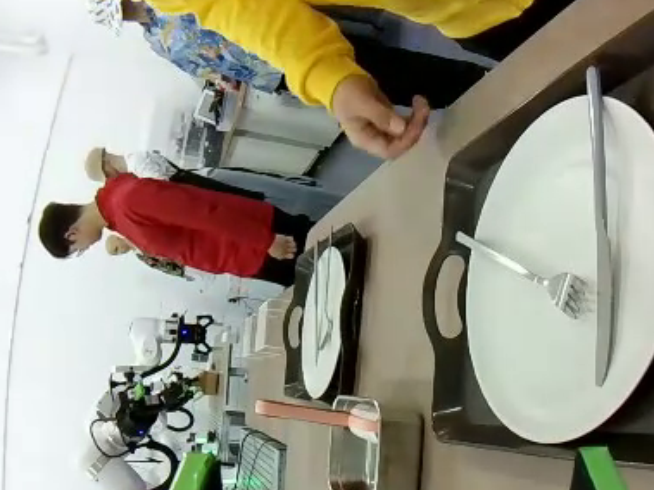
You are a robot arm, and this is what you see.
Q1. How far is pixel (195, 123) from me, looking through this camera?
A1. Pixel (195, 123) sits about 4777mm away.

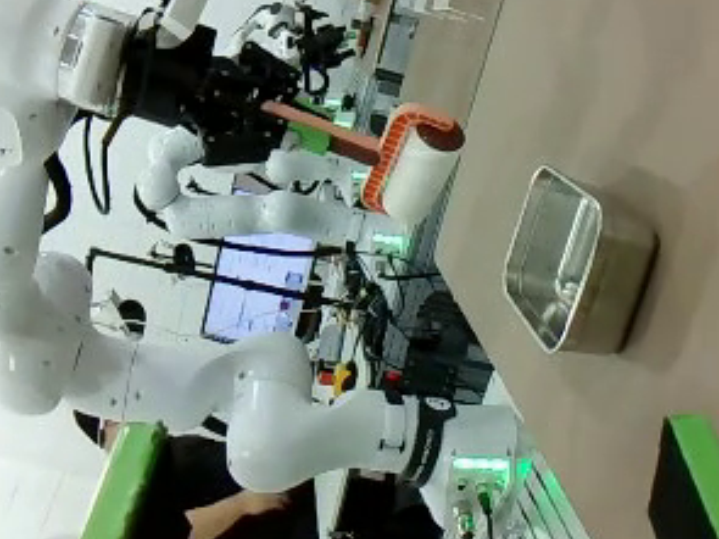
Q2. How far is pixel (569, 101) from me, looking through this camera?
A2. Pixel (569, 101) sits about 910mm away.

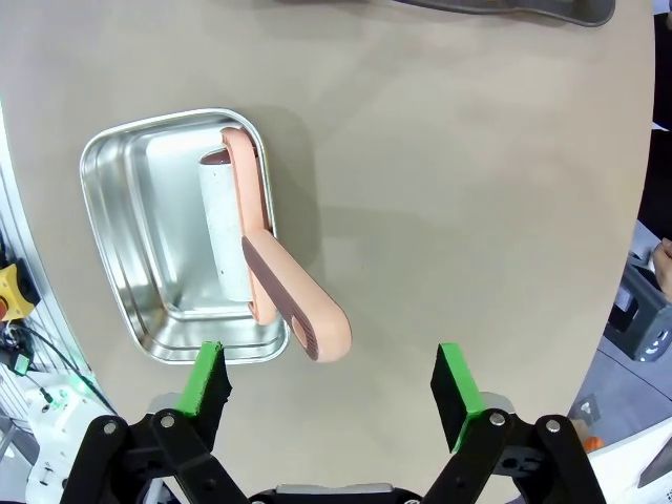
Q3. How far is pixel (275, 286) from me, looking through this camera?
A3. Pixel (275, 286) sits about 178mm away.

